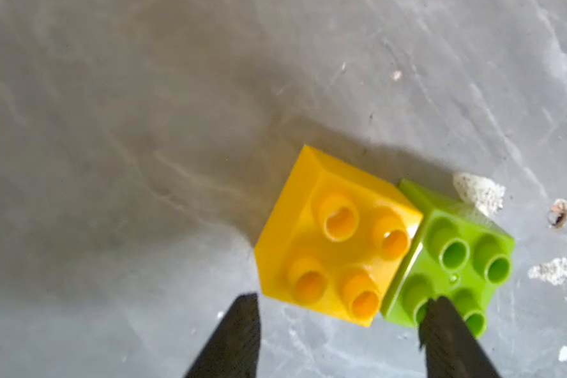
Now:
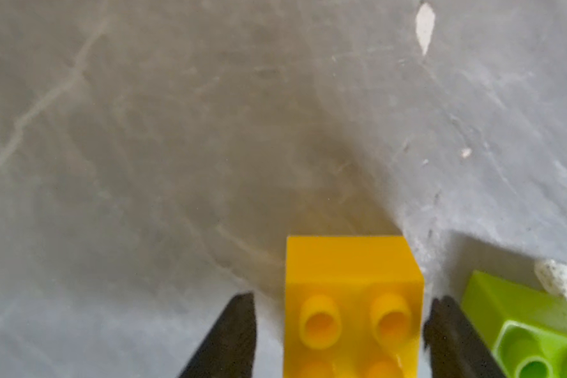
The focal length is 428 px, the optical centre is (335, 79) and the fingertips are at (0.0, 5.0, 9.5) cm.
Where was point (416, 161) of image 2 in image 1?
[353, 83]
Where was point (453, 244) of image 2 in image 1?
[385, 160]
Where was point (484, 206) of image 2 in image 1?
[411, 125]
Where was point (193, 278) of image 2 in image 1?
[129, 208]
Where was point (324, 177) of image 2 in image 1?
[265, 100]
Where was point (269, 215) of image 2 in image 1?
[209, 139]
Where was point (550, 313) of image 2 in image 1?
[466, 213]
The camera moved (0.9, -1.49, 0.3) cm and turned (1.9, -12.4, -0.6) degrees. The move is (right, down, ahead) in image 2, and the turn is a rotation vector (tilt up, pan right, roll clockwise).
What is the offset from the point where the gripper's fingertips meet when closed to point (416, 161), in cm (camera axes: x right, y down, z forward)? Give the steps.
Same point in image 1: (353, 83)
Lens distortion: small, but non-square pixels can throw off triangulation
Depth ≈ 11.3 cm
Right of the camera ≈ 2.1 cm
Down from the camera ≈ 2.0 cm
Offset = (right, down, depth) - fingertips = (2.1, 2.0, 11.3) - (0.0, 5.0, 9.5) = (2.1, -3.0, 1.8) cm
Would the fingertips close on that exact spot? no
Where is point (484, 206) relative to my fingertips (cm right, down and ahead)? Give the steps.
Same point in image 1: (411, 125)
Lens distortion: small, but non-square pixels can throw off triangulation
Depth ≈ 11.7 cm
Right of the camera ≈ 4.1 cm
Down from the camera ≈ 3.3 cm
Offset = (right, down, depth) - fingertips = (4.1, 3.3, 11.7) - (0.0, 5.0, 9.5) = (4.1, -1.7, 2.2) cm
Would the fingertips close on that exact spot? no
